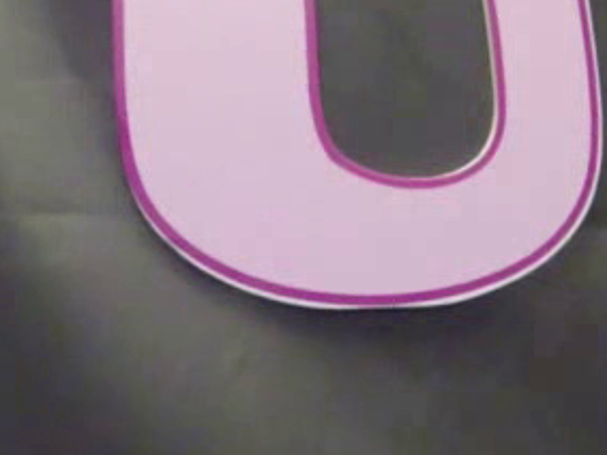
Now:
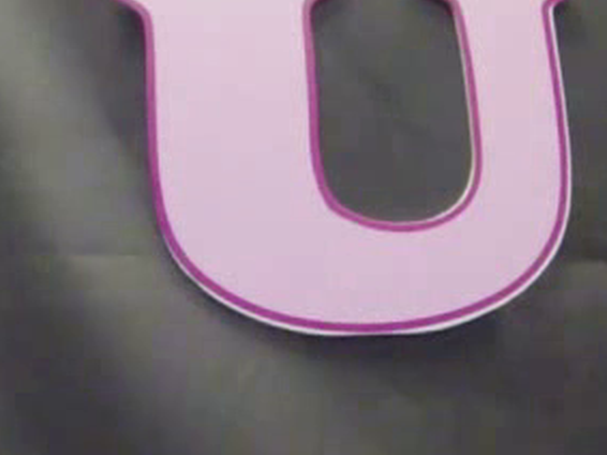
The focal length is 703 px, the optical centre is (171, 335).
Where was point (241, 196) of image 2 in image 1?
[225, 142]
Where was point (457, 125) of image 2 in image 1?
[477, 69]
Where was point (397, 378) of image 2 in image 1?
[406, 360]
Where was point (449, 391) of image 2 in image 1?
[463, 375]
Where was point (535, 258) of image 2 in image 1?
[562, 221]
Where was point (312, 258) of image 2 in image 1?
[309, 216]
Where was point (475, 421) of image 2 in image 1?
[490, 408]
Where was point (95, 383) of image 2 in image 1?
[51, 368]
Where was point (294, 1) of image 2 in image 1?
out of view
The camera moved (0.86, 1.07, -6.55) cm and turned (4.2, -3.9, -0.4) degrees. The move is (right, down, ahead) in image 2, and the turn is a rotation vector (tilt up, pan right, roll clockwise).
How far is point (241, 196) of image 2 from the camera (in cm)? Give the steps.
Same point in image 1: (225, 142)
Lens distortion: too large to triangulate
Depth by eye ≈ 39.1 cm
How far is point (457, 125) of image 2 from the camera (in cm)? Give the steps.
Same point in image 1: (477, 69)
Lens distortion: too large to triangulate
Depth by eye ≈ 38.5 cm
